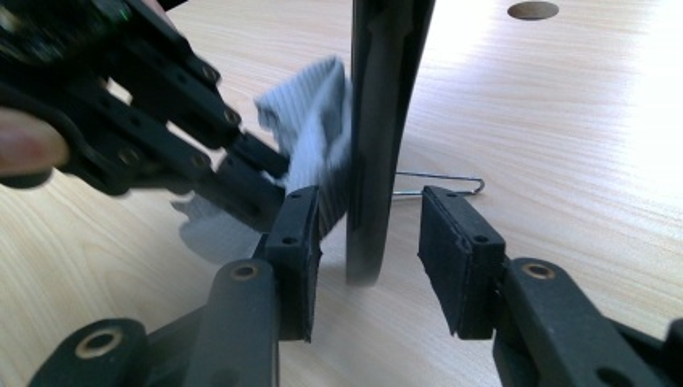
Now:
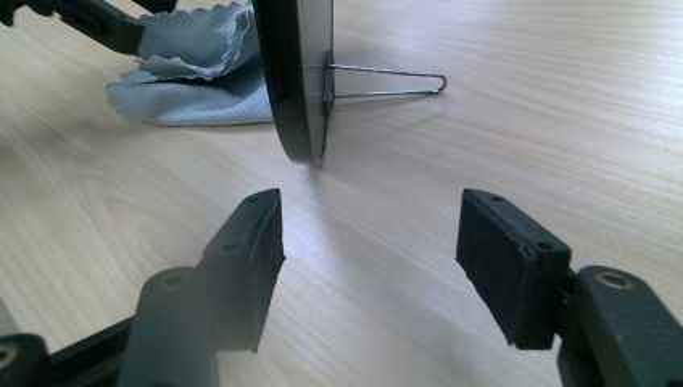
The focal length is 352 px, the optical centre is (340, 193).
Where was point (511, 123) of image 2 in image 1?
[552, 229]
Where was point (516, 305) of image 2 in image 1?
on the gripper
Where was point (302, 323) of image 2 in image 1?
out of view
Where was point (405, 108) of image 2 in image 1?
hidden
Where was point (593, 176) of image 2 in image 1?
[647, 294]
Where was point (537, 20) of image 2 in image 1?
[559, 117]
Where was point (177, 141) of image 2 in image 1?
hidden
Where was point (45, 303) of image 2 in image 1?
out of view
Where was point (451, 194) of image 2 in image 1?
hidden
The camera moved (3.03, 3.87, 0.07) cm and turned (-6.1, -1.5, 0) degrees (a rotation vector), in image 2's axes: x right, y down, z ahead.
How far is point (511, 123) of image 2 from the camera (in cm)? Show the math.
Same point in image 1: (552, 229)
Lens distortion: small
With the camera's turn undone = (552, 229) rotated by (6.1, 1.5, 0) degrees = (564, 192)
Disparity in y = 192 - 123 = 69 px
Pixels from centre = 192 - 193 = -1 px
Depth = (focal length · move down - pixels from centre · move ahead) / disparity = (352 · 3.87 - (-1) · 0.07) / 69 = (1362.24 - (-0.07)) / 69 = 1362.31 / 69 = 19.7 cm
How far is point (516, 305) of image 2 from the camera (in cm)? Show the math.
Same point in image 1: it moves with the camera, so can't triangulate
Depth by eye ≈ 7.5 cm
